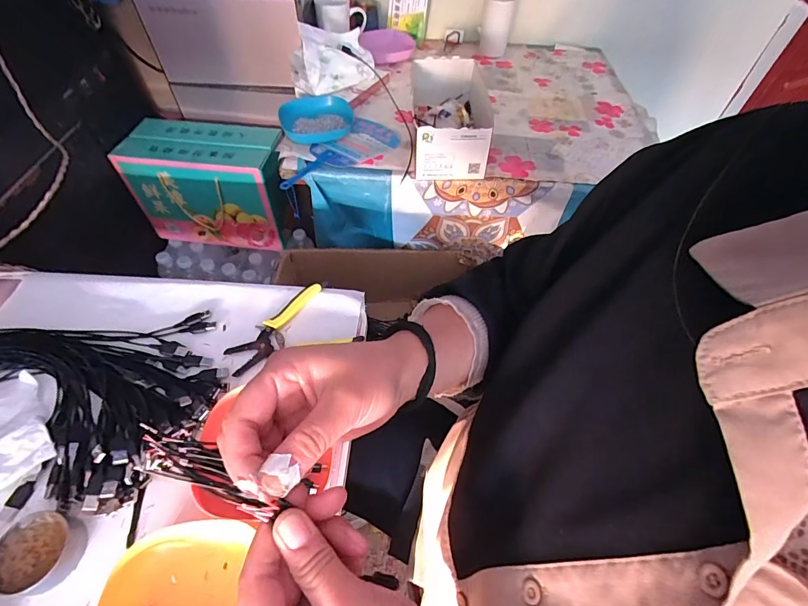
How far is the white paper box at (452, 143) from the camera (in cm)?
73.0
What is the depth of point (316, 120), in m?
0.76
